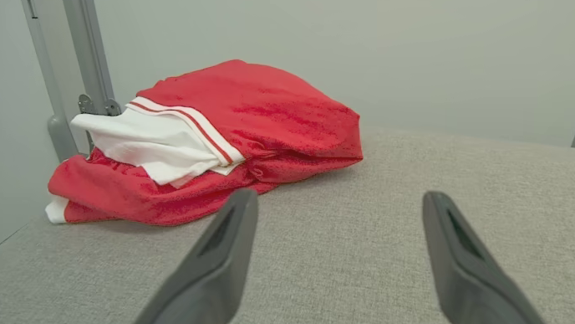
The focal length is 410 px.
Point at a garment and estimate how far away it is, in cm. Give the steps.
Pixel: (232, 126)
Endpoints: (52, 193), (328, 97)
Apparent span = √((328 − 52)² + (193 − 97)²) = 292 px
Real span ≈ 23.7 cm
Depth = focal length × real span / apparent span = 410 × 23.7 / 292 = 33.3 cm
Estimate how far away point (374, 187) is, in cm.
36.2
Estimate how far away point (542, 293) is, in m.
0.257
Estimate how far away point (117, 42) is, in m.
0.843
